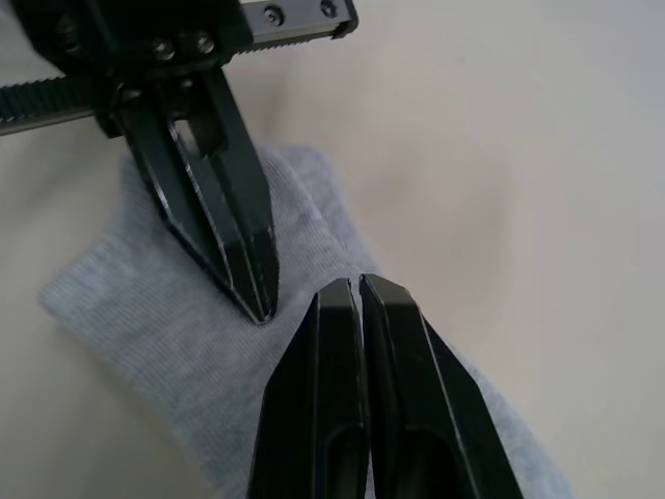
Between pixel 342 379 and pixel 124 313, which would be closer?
pixel 342 379

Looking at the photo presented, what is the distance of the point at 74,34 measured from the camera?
3.96 inches

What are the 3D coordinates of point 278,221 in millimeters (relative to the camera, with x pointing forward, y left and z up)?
(138, 18, 8)

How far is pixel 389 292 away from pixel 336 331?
16 mm

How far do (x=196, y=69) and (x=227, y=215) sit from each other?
1.70 inches

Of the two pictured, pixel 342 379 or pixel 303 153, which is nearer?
pixel 342 379

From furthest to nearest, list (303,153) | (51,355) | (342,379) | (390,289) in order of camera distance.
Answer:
(303,153) > (51,355) > (390,289) > (342,379)

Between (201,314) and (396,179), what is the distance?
9.7cm

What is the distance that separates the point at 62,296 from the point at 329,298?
0.290 ft

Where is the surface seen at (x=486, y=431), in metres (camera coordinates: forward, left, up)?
(0.058, -0.022, -0.026)

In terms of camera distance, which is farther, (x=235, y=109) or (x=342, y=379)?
(x=235, y=109)

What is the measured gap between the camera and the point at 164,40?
107 millimetres

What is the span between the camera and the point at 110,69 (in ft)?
0.348

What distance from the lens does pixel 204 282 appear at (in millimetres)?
127

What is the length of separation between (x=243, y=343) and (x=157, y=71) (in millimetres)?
79

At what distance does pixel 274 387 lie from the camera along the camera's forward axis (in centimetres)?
6.4

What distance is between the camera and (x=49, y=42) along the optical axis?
10.2 cm

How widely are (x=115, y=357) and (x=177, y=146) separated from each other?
0.062m

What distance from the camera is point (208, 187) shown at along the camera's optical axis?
12.1cm

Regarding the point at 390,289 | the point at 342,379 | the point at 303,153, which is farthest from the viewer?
the point at 303,153

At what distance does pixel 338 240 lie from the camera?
0.139 meters

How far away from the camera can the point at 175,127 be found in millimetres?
119

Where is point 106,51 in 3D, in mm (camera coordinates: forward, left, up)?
(101, 57, 49)
